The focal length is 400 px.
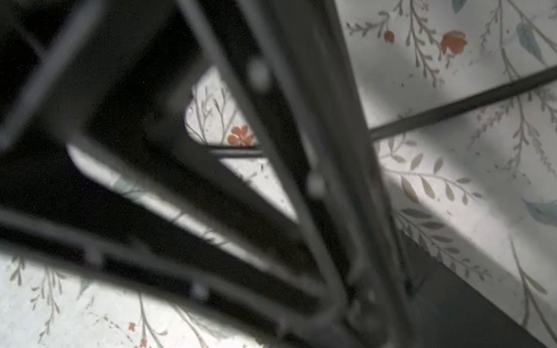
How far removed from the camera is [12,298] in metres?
0.235

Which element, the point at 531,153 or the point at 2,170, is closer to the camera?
the point at 2,170

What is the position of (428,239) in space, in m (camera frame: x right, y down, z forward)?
(0.064, 0.026, 0.162)

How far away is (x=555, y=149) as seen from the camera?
15.1 cm

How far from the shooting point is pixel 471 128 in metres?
0.167

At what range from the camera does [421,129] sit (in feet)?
0.576

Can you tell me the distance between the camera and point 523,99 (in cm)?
16.1

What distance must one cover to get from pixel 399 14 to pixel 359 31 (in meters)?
0.021

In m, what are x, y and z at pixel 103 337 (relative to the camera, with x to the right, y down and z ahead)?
(-0.081, 0.074, 0.210)

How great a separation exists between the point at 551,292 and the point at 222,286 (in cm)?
13.9

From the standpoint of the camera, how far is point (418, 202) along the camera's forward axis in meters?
0.168

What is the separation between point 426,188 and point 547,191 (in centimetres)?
5.1

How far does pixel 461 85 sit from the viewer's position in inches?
6.82

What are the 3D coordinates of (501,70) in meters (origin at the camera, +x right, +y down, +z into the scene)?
(0.100, -0.044, 0.168)

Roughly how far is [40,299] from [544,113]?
255 mm

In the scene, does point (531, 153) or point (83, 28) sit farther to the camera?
point (531, 153)

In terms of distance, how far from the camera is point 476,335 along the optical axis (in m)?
0.124

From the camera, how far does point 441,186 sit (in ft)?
0.544

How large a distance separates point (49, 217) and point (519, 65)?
178 millimetres
